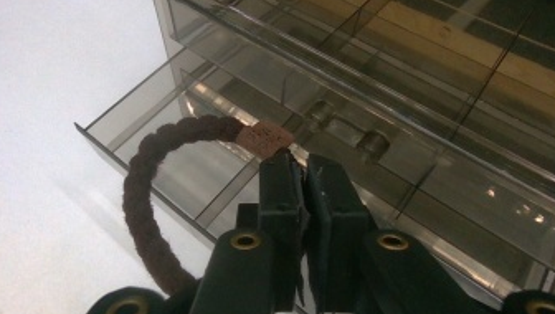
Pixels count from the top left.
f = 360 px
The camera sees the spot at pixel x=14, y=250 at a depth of 200 mm.
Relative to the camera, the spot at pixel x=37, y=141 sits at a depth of 242 mm.
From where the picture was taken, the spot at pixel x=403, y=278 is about 61 mm away.
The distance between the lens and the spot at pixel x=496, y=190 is 129 mm.
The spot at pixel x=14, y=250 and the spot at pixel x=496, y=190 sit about 245 mm from each other.
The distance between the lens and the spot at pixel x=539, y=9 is 193 mm.
